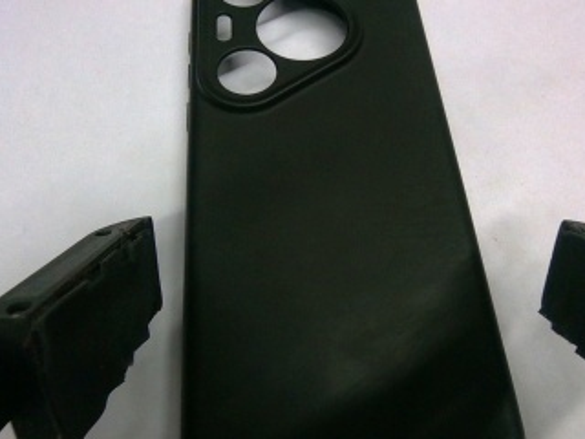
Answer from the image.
The camera sees the spot at (112, 121) at a depth of 12.7 cm.
Seen from the camera, the spot at (297, 321) lies at a depth of 9.5 cm.
The camera is separated from the spot at (492, 350) by 9.2 cm.
